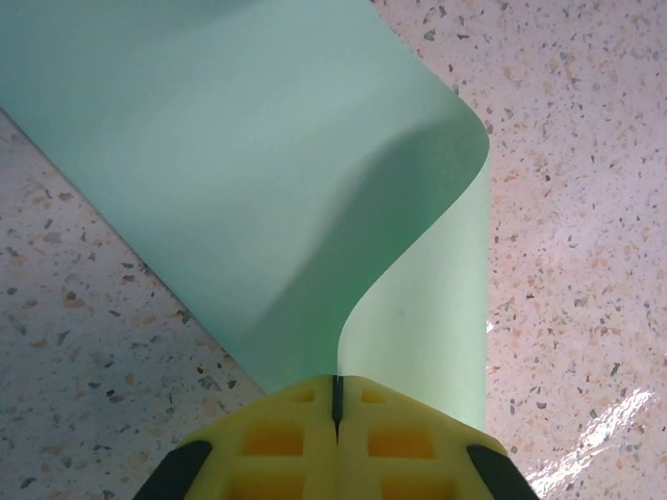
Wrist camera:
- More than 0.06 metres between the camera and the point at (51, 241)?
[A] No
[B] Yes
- B
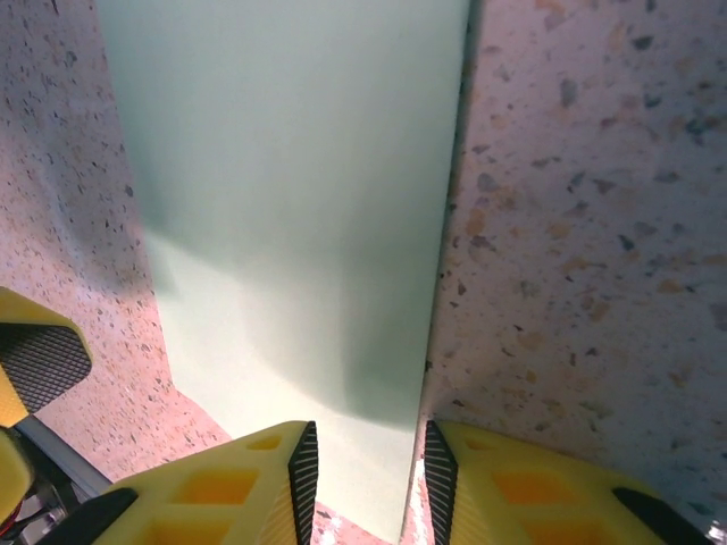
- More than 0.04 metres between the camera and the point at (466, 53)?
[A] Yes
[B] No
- A
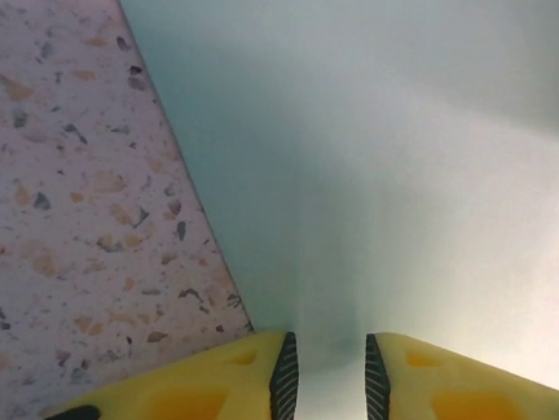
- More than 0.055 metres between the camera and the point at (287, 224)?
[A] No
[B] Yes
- B
